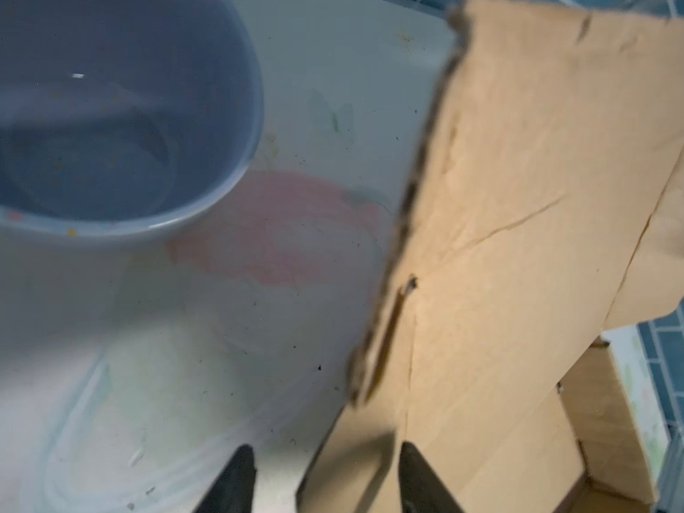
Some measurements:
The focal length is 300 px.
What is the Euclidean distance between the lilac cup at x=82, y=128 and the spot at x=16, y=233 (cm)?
9.6 centimetres
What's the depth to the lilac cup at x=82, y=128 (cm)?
14.4 centimetres
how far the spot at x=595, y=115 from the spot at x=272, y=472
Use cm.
20.4 centimetres
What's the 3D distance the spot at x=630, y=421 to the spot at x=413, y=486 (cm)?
33.2 centimetres
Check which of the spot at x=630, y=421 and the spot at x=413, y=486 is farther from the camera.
The spot at x=630, y=421
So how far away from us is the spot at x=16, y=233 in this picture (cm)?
7.5 centimetres
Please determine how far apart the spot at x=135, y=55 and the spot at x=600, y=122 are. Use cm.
18.4 centimetres
